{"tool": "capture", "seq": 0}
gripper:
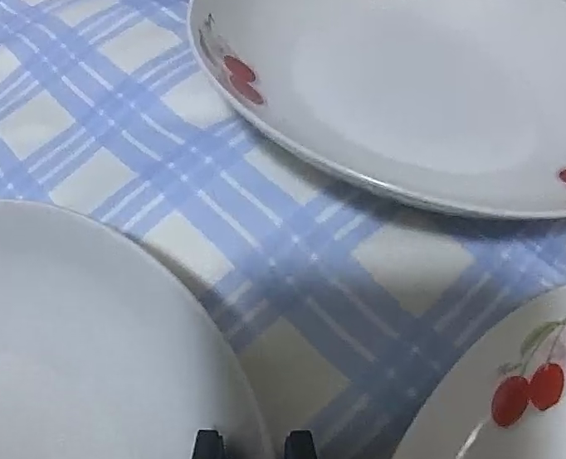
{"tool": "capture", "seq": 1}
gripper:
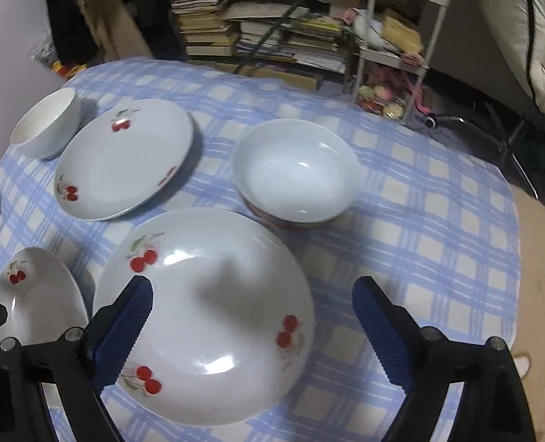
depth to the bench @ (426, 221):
238mm
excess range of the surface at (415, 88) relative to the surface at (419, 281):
412mm
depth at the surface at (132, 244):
218mm
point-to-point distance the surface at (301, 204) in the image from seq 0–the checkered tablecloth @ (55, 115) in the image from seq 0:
112mm
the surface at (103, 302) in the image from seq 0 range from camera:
138mm
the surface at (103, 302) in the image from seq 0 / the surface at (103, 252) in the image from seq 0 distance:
14mm
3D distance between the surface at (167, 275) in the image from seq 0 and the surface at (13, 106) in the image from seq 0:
132mm
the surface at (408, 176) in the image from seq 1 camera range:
266mm
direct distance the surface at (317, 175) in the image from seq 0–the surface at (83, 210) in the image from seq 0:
81mm
